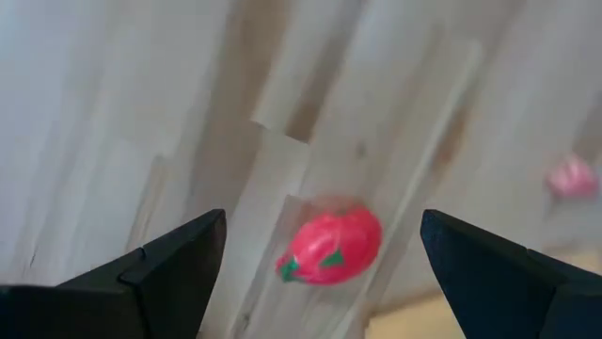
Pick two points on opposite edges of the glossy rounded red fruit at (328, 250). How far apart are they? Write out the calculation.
Physical span: about 4.6 cm
Edge pixels: (322, 214), (335, 283)
Apparent span = sqrt((335 - 322)^2 + (283 - 214)^2) = 70 px
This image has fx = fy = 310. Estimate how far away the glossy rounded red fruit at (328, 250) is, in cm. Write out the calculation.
Distance from the camera = focal length * physical span / apparent span = 310 * 4.6 / 70 = 20.4 cm
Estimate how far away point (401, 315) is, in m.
0.256
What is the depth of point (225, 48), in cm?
22.1
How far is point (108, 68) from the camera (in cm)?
22.2
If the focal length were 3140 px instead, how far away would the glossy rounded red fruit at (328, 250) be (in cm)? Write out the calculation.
Distance from the camera = focal length * physical span / apparent span = 3140 * 4.6 / 70 = 206.3 cm
